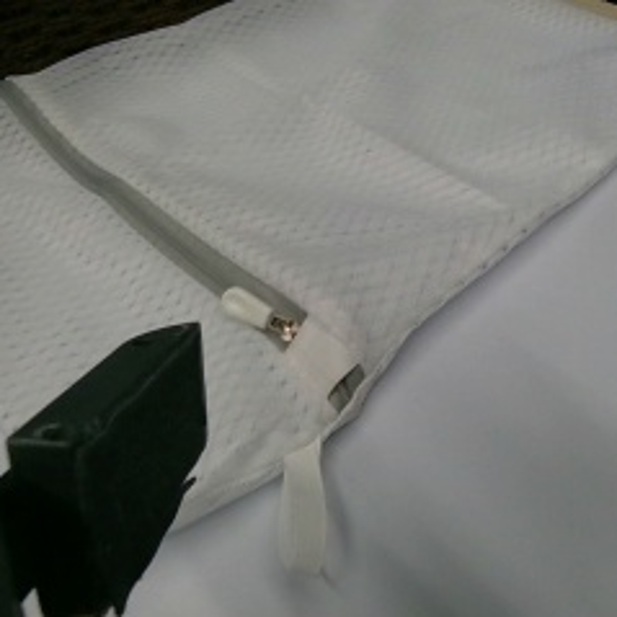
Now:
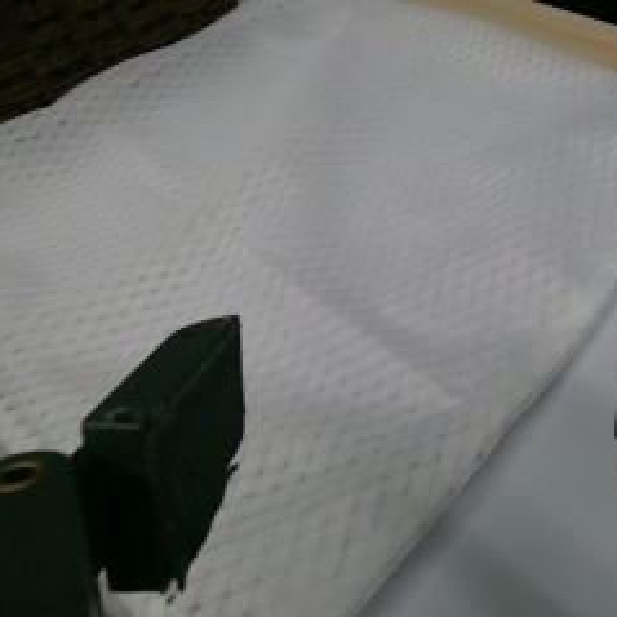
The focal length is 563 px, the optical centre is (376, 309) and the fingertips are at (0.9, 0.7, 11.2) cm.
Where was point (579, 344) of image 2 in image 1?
[596, 180]
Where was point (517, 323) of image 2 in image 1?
[550, 166]
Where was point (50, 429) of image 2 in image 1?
[205, 204]
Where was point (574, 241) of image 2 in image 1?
[593, 122]
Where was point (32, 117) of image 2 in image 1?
[163, 32]
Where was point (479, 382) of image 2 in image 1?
[523, 198]
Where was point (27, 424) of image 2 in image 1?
[187, 202]
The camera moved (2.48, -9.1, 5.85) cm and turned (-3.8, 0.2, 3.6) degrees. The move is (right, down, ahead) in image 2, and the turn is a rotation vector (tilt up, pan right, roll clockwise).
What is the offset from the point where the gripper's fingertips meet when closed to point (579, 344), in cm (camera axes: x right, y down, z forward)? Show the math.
Same point in image 1: (596, 180)
Lens distortion: small
Without the rotation = (596, 180) rotated by (3.8, -0.2, -3.6) degrees = (588, 126)
Parallax in y = 126 - 344 = -218 px
Pixels from centre = 126 - 309 = -183 px
Depth = (focal length * move down - pixels from centre * move ahead) / parallax = (563 * (-9.1) - (-183) * 5.85) / (-218) = (-5123.3 - (-1070.55)) / (-218) = -4052.75 / (-218) = 18.6 cm
Right of the camera = (x - centre x) * depth / focal length = (579 - 376) * 18.6 / 563 = 6.7 cm
Down from the camera = (y - centre y) * depth / focal length = (344 - 309) * 18.6 / 563 = 1.2 cm
From the fingertips = (right, down, depth) - fingertips = (6.7, 1.2, 18.6) - (0.9, 0.7, 11.2) = (5.8, 0.5, 7.4) cm
Between the fingers? no
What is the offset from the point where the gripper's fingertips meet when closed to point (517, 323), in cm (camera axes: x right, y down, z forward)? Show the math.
Same point in image 1: (550, 166)
Lens distortion: small
Without the rotation = (550, 166) rotated by (3.8, -0.2, -3.6) degrees = (541, 115)
Parallax in y = 115 - 323 = -208 px
Pixels from centre = 115 - 309 = -194 px
Depth = (focal length * move down - pixels from centre * move ahead) / parallax = (563 * (-9.1) - (-194) * 5.85) / (-208) = (-5123.3 - (-1134.9)) / (-208) = -3988.4 / (-208) = 19.2 cm
Right of the camera = (x - centre x) * depth / focal length = (517 - 376) * 19.2 / 563 = 4.8 cm
Down from the camera = (y - centre y) * depth / focal length = (323 - 309) * 19.2 / 563 = 0.5 cm
From the fingertips = (right, down, depth) - fingertips = (4.8, 0.5, 19.2) - (0.9, 0.7, 11.2) = (3.9, -0.2, 8.0) cm
Between the fingers? no
